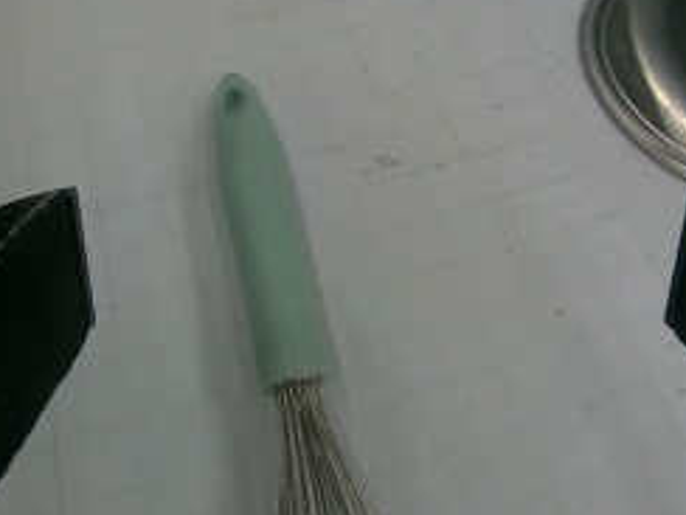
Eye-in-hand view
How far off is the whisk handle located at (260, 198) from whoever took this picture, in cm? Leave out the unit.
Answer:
20.8
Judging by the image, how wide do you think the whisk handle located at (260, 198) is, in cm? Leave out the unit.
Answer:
2.4
